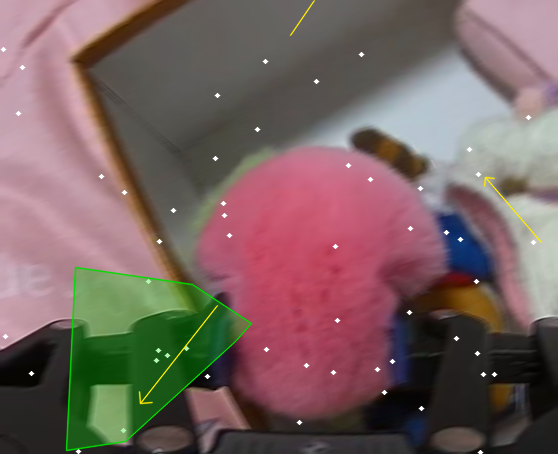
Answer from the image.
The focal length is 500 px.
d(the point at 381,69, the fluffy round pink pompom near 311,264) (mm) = 193
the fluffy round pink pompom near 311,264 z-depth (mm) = 119
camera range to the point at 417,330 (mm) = 106
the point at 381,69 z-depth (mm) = 275
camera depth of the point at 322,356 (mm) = 115
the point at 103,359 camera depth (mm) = 93
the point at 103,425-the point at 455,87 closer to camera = point at 103,425
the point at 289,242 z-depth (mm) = 121
